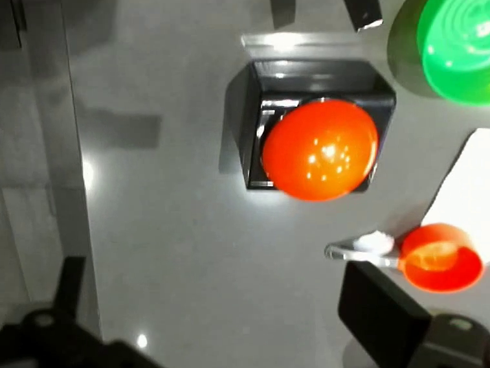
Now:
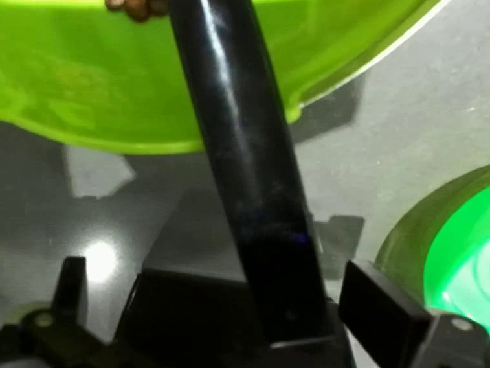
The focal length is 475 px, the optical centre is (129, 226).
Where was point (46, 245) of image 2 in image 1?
[189, 57]
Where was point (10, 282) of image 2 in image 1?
[161, 89]
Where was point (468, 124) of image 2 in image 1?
out of view
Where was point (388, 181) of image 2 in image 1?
out of view
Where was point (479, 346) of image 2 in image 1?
on the gripper
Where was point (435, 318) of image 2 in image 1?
on the gripper
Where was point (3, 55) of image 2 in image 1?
out of view
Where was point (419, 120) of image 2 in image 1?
out of view
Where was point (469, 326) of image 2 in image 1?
on the gripper
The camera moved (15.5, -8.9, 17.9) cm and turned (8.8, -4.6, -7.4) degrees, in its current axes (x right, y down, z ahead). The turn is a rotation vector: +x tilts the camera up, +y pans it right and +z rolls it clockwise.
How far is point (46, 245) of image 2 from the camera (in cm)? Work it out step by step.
Same point in image 1: (189, 57)
Lens distortion: small
Without the rotation = (189, 57) rotated by (-8.8, 4.6, 7.4) degrees = (241, 145)
Shift in x = 241 − 46 = 195 px
Pixels from centre = 241 − 129 = 112 px
Depth = (focal length × move right − pixels from centre × move ahead) ÷ shift = (475 × 15.5 − 112 × 17.9) ÷ 195 = (7362.5 − 2004.8) ÷ 195 = 5357.7 ÷ 195 = 27.5 cm
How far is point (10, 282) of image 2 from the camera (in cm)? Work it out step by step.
Same point in image 1: (161, 89)
Lens distortion: small
Without the rotation = (161, 89) rotated by (-8.8, 4.6, 7.4) degrees = (210, 172)
Shift in x = 210 − 10 = 200 px
Pixels from centre = 210 − 129 = 81 px
Depth = (focal length × move right − pixels from centre × move ahead) ÷ shift = (475 × 15.5 − 81 × 17.9) ÷ 200 = (7362.5 − 1449.9) ÷ 200 = 5912.6 ÷ 200 = 29.6 cm
